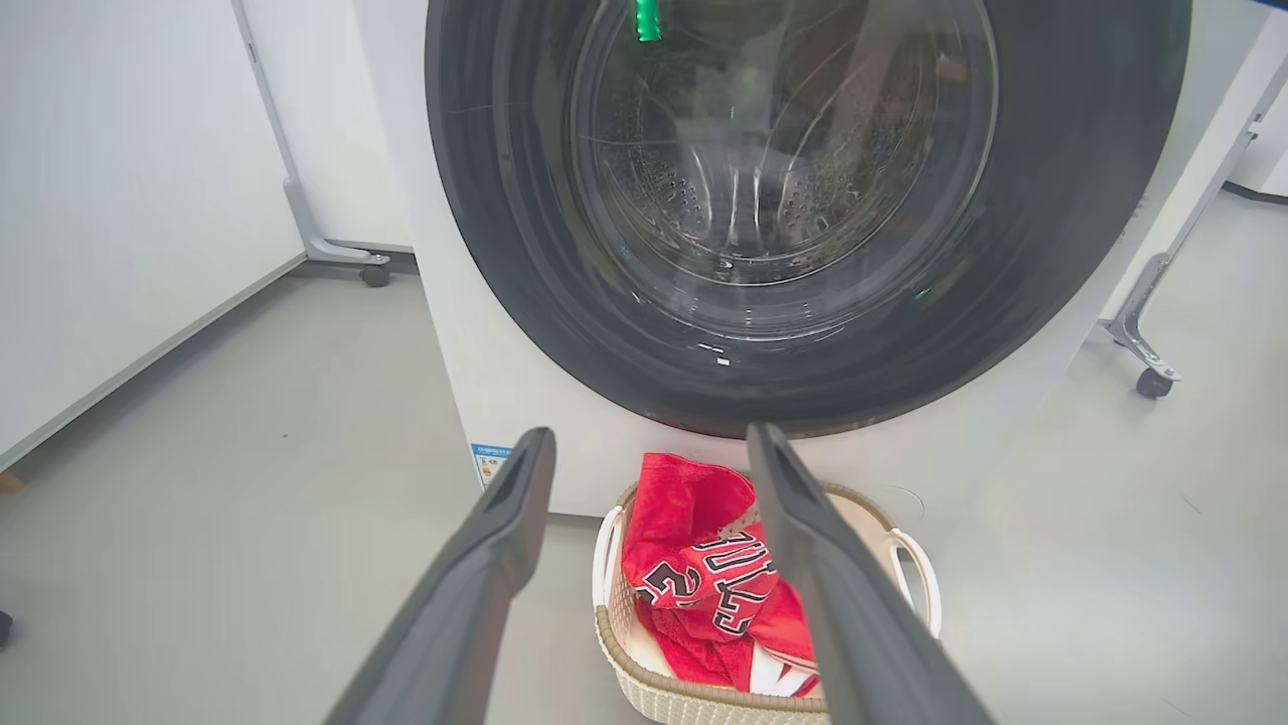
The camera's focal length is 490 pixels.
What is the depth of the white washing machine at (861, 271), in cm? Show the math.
Physical size ~ 56.1 cm
Opposite edges: (421, 271), (1122, 271)
Apparent size = 1122 - 421 = 701 px
Distance from the camera = focal length * physical size / apparent size = 490 * 56.1 / 701 = 39.2 cm
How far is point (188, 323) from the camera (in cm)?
81.3
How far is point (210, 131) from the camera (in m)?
0.80
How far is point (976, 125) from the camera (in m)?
0.32
